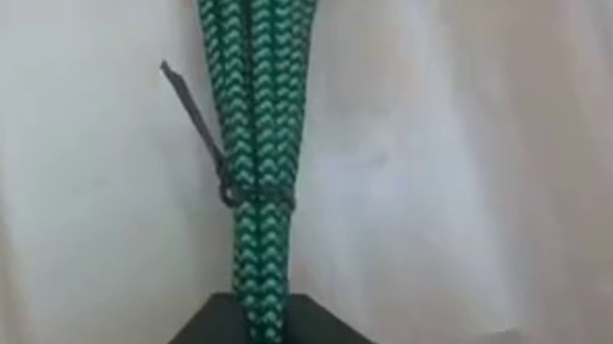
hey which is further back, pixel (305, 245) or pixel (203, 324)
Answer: pixel (305, 245)
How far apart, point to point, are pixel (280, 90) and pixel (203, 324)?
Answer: 0.045 metres
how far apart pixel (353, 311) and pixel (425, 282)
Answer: 0.015 metres
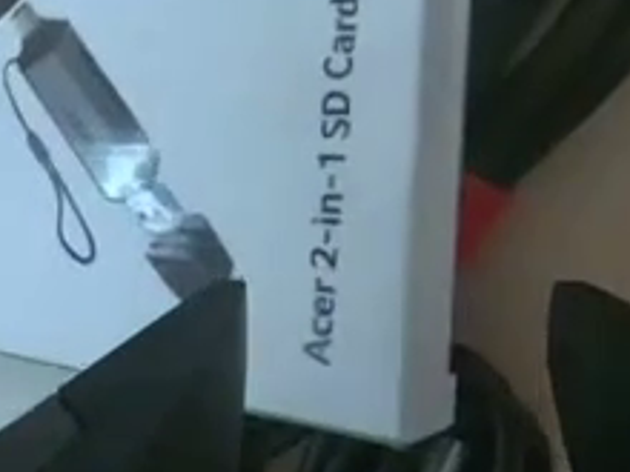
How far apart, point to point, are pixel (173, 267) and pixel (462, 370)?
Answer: 0.046 metres
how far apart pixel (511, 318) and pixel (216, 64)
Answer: 0.064 metres
